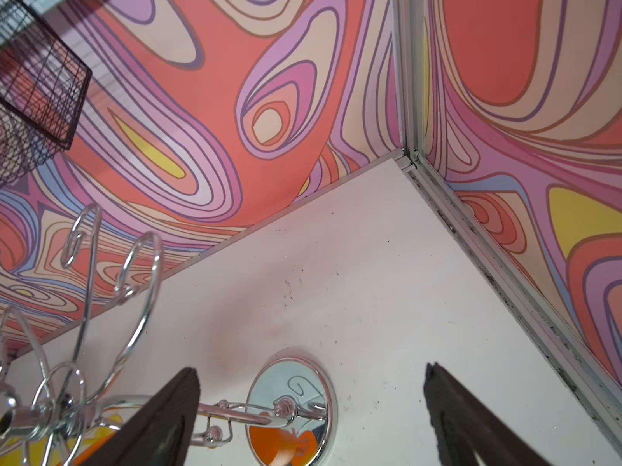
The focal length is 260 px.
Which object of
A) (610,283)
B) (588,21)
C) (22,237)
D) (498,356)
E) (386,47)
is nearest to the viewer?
(588,21)

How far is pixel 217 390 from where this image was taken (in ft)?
1.504

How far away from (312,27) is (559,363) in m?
0.550

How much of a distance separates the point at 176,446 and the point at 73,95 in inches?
19.19

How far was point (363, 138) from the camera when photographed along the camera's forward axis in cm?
56.0

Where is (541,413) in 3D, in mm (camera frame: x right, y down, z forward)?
(270, 198, 311)

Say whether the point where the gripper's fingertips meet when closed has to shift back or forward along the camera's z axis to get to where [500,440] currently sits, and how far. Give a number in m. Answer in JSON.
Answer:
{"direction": "back", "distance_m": 0.033}

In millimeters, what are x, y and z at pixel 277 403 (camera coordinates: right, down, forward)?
(-51, 240, 391)

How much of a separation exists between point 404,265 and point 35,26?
57.0 cm

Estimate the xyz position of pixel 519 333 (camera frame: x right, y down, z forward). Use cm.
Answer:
(27.8, 12.5, 35.2)

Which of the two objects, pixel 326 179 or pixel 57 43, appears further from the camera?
pixel 326 179

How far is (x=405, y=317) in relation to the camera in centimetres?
41.1

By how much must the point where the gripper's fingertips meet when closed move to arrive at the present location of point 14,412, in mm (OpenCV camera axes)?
(-149, 36, 36)

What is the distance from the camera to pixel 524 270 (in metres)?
0.421

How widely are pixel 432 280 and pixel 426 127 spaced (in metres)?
0.294

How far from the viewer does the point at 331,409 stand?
1.235 feet

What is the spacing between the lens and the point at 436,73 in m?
0.417

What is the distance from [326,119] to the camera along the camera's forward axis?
0.507 m

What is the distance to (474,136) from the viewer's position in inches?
15.35

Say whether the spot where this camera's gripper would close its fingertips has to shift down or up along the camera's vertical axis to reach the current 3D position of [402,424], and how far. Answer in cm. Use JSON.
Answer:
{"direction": "down", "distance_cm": 18.9}

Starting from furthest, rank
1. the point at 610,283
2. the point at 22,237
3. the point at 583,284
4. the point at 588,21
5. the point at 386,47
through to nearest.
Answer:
the point at 22,237 → the point at 386,47 → the point at 583,284 → the point at 610,283 → the point at 588,21

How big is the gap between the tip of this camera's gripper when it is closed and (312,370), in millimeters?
353

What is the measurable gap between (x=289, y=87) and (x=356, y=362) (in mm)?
436

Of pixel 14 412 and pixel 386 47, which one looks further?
pixel 386 47

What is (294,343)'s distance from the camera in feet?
1.484
